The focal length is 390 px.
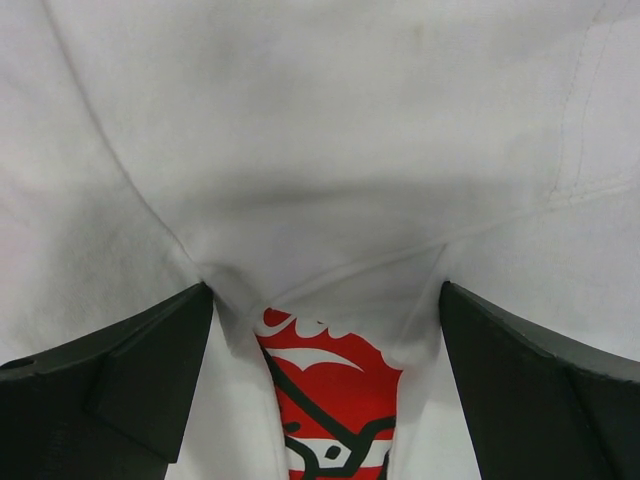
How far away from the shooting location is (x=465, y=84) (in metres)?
0.123

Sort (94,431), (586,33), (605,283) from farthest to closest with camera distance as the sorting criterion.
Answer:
(605,283)
(586,33)
(94,431)

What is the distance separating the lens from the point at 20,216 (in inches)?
5.60

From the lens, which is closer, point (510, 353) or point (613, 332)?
point (510, 353)

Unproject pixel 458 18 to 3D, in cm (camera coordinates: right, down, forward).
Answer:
(3.9, -6.8, 11.6)

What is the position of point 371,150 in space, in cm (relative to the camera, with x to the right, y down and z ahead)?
(1.5, -3.2, 13.2)

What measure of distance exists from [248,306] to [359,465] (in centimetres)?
10.1

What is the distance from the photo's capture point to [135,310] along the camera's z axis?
0.157 m

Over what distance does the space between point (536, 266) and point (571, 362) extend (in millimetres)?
81

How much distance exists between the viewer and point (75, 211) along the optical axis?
0.463ft

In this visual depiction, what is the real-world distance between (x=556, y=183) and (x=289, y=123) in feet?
0.307

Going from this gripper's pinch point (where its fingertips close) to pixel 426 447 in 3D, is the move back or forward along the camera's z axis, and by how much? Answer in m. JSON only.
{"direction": "forward", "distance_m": 0.033}

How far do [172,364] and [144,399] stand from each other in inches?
0.69

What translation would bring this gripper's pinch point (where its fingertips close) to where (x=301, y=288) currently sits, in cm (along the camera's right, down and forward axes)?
(-0.9, -0.2, 0.3)

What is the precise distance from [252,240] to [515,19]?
0.110 m

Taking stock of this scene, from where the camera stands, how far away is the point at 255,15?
0.116 meters

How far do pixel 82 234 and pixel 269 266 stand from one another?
7.0 cm

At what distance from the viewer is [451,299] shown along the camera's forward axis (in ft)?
0.444

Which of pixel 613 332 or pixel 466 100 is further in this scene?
pixel 613 332

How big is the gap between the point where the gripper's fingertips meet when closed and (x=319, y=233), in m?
0.023

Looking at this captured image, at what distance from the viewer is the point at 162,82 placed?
124 mm

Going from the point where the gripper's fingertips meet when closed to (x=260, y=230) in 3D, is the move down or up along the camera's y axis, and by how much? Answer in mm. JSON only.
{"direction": "up", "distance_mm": 24}

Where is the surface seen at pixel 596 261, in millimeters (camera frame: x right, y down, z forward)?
(101, 6, 146)

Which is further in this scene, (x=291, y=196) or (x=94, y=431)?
(x=291, y=196)

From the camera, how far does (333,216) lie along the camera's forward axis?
0.461 ft

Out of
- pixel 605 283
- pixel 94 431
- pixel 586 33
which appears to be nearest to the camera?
pixel 94 431

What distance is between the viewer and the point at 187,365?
12.3 centimetres
